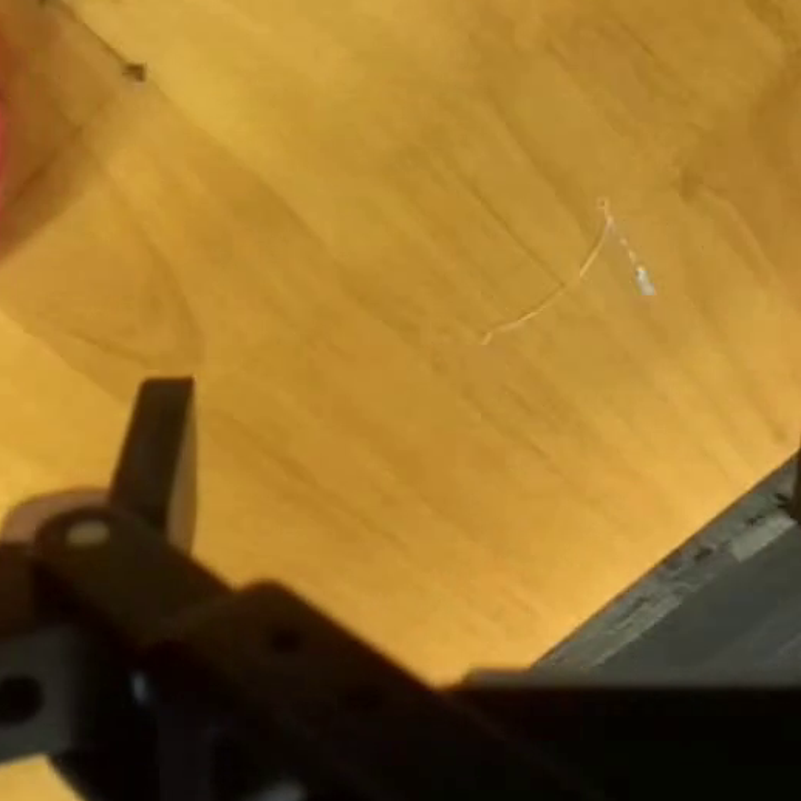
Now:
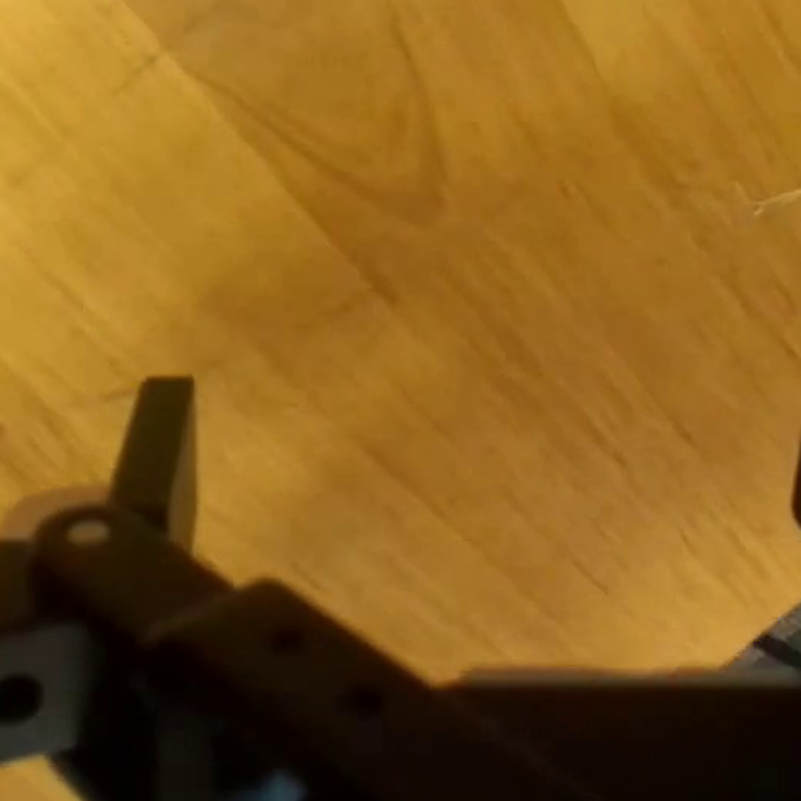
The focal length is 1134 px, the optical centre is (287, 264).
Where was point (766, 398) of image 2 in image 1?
[515, 482]
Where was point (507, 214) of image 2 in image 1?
[262, 363]
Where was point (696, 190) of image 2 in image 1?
[426, 329]
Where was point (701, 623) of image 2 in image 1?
[485, 653]
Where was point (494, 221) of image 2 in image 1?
[251, 370]
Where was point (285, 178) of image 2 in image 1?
[66, 354]
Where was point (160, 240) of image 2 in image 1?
out of view
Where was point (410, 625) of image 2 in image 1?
hidden
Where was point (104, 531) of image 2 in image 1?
on the gripper
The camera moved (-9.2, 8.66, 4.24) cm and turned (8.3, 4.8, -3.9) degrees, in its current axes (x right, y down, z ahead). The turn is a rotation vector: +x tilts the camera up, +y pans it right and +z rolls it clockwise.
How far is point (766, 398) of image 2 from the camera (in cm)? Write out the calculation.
Same point in image 1: (515, 482)
Lens distortion: small
Without the rotation = (515, 482) rotated by (-8.3, -4.8, 3.9) degrees = (403, 667)
Parallax in x = 403 − 766 = -363 px
Pixels from centre = 403 − 287 = 116 px
Depth = (focal length × move right − pixels from centre × move ahead) / parallax = (1134 × (-9.2) − 116 × 4.24) / (-363) = (-10432.8 − 491.84) / (-363) = -10924.64 / (-363) = 30.1 cm
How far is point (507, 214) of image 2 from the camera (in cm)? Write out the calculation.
Same point in image 1: (262, 363)
Lens distortion: small
Without the rotation = (262, 363) rotated by (-8.3, -4.8, 3.9) degrees = (152, 528)
Parallax in x = 152 − 507 = -355 px
Pixels from centre = 152 − 287 = -135 px
Depth = (focal length × move right − pixels from centre × move ahead) / parallax = (1134 × (-9.2) − (-135) × 4.24) / (-355) = (-10432.8 − (-572.4)) / (-355) = -9860.4 / (-355) = 27.8 cm
